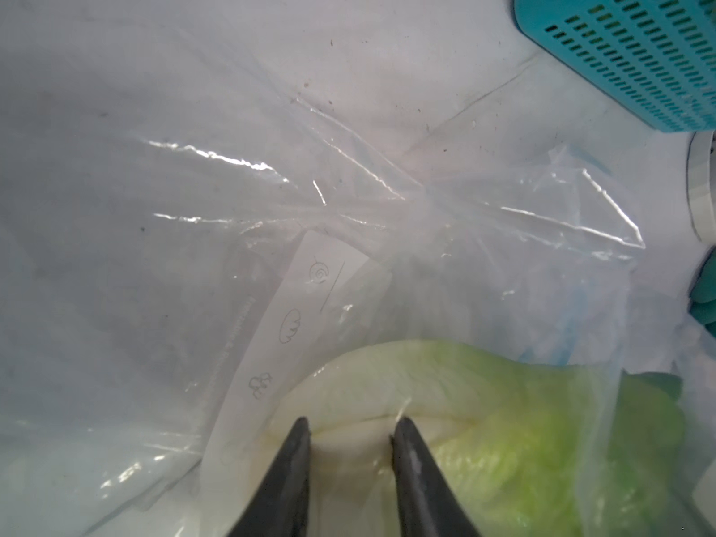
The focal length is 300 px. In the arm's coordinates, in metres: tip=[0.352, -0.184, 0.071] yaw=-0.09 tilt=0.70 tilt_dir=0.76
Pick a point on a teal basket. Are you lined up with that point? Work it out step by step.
Teal basket: pixel (695, 62)
Spot straight below the gripper: (360, 435)
Offset right in the picture ≈ 0.262 m
Offset up in the picture ≈ 0.188 m
Picture right, in the arm's axes = (cos(yaw), sin(yaw)) = (cos(-0.09), sin(-0.09)) = (0.996, -0.090)
Picture up, in the arm's axes = (-sin(yaw), cos(yaw)) = (0.090, 0.996)
Move = offset right × picture right + offset up × picture up = 0.262 × (0.996, -0.090) + 0.188 × (0.090, 0.996) = (0.278, 0.164) m
Goal = tip + move = (0.352, -0.184) + (0.278, 0.164) = (0.630, -0.020) m
Distance to move = √(0.278² + 0.164²) = 0.323 m
Lined up (within 0.02 m)? 0.323 ≥ 0.02, so no
